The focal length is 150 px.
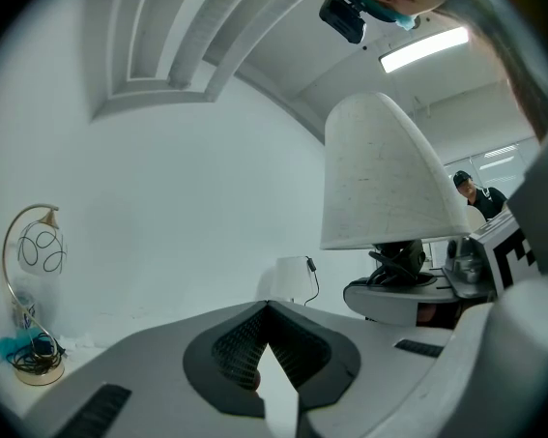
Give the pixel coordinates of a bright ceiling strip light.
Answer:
[424,50]

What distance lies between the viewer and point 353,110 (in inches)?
4.80

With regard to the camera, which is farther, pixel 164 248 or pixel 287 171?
pixel 287 171

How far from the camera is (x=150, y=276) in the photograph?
392 millimetres

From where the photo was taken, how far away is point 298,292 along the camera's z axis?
56.2 centimetres

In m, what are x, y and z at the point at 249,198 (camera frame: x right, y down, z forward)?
(-0.128, -0.109, 0.765)

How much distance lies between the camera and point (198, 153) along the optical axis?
0.62m

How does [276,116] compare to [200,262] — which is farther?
[276,116]

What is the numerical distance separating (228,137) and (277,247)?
687 mm

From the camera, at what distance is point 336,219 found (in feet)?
0.40

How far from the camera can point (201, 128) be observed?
0.65m

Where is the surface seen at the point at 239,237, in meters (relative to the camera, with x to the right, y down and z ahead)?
(-0.163, 0.086, 0.669)

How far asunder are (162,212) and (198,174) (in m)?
0.23

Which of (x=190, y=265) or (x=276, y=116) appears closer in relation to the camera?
(x=190, y=265)

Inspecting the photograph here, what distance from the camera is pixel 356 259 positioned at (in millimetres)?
1639

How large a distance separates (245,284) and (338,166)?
2.098 ft

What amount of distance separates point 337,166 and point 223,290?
0.62 metres

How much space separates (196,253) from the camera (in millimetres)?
525
